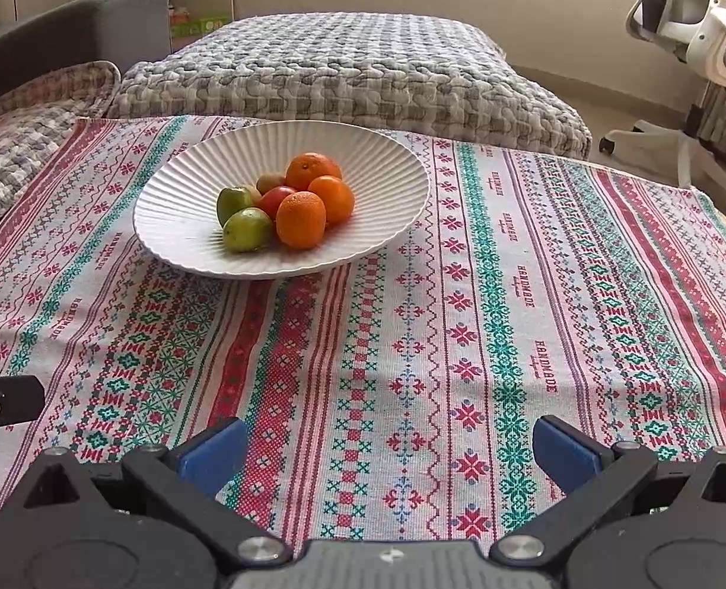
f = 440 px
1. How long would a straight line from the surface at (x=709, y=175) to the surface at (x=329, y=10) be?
1.657m
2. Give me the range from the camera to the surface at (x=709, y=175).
1.158m
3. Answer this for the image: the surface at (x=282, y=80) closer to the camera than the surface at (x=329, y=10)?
Yep
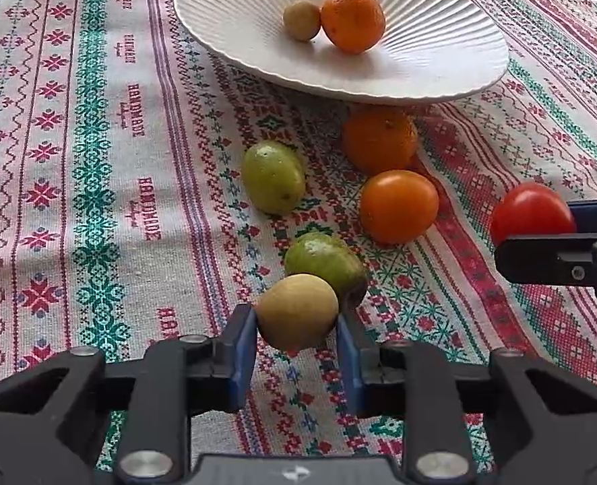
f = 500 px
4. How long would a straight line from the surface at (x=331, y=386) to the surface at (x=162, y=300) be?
0.070m
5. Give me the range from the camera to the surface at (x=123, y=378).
0.093m
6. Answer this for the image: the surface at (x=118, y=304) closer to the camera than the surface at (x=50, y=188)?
Yep
